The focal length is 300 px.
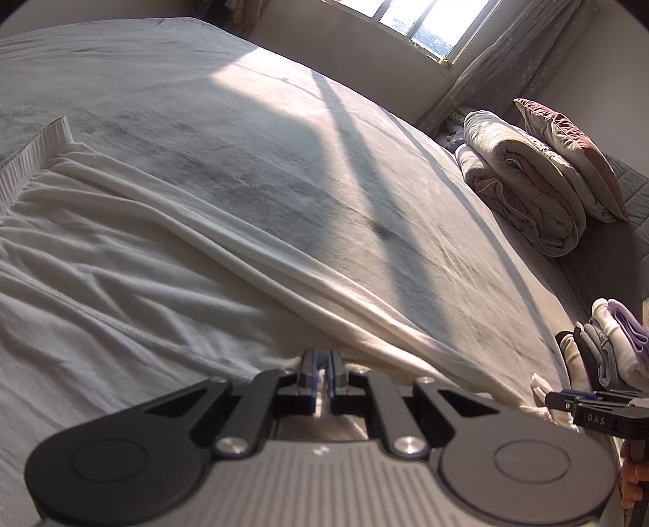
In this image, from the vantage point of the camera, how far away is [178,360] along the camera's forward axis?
12.7 cm

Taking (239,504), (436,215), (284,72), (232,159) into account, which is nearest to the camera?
(239,504)

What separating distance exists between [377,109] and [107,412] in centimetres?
124.8

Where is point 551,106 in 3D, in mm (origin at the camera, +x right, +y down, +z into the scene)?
(1697, -1319, 1439)

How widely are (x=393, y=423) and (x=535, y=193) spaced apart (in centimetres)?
105.4

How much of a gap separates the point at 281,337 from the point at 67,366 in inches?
4.46

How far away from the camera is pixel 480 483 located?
0.043 metres

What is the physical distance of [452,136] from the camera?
5.252 feet

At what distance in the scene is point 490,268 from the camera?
0.439 meters

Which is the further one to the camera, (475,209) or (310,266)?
(475,209)

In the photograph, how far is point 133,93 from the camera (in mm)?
265

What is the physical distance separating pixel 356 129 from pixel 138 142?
0.490 metres

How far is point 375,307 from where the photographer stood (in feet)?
0.666

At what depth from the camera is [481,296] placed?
349 mm

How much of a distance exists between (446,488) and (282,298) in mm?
143

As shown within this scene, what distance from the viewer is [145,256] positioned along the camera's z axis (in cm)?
15.1

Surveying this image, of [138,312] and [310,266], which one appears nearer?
[138,312]

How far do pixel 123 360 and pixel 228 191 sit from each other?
0.540 feet

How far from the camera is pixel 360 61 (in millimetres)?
1805

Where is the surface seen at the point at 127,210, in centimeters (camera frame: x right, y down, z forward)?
(-12.1, -4.7, 15.9)

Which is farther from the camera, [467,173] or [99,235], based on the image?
[467,173]

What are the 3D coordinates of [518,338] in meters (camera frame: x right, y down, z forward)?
(0.263, 0.070, 0.336)

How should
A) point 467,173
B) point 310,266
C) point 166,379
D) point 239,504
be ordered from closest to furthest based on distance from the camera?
point 239,504 → point 166,379 → point 310,266 → point 467,173
